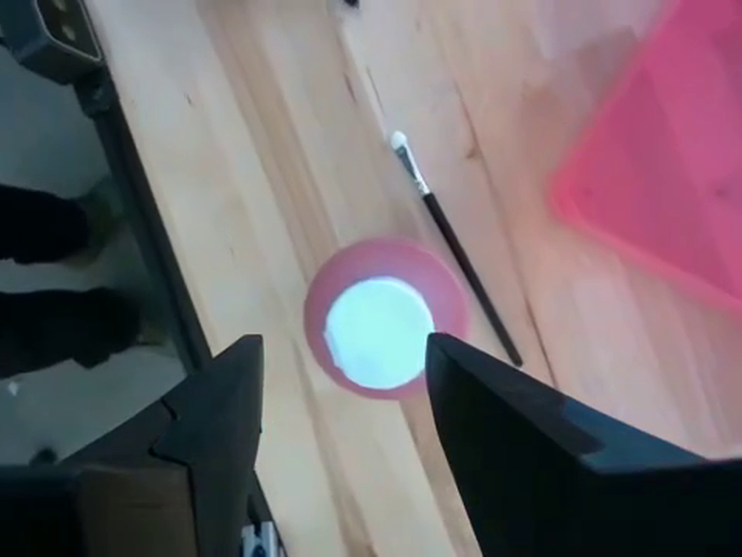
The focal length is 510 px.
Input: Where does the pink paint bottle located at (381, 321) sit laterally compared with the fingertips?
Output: 0.8 centimetres to the right.
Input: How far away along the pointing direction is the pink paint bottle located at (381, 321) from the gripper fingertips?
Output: 2.0 centimetres.
